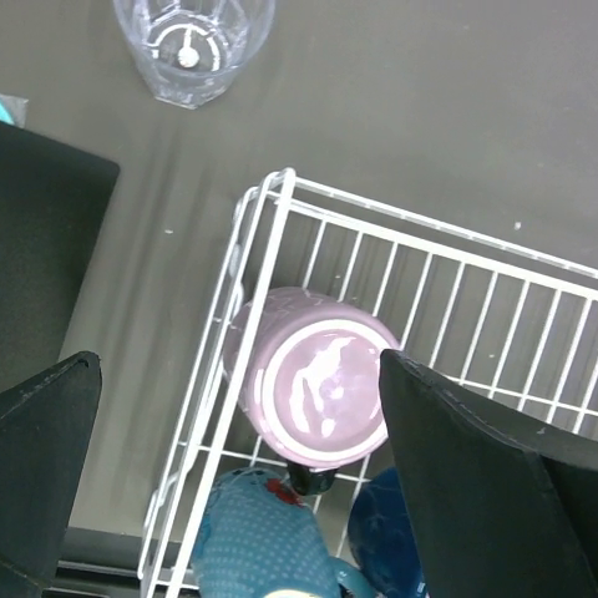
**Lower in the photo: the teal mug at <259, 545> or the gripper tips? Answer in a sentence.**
In the photo, the teal mug at <259, 545> appears lower than the gripper tips.

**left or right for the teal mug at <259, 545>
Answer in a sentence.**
Relative to the end effector, the teal mug at <259, 545> falls on the right.

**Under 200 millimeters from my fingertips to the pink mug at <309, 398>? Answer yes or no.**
yes

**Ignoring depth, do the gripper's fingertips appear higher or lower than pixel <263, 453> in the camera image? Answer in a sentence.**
The gripper's fingertips are higher in the camera image.

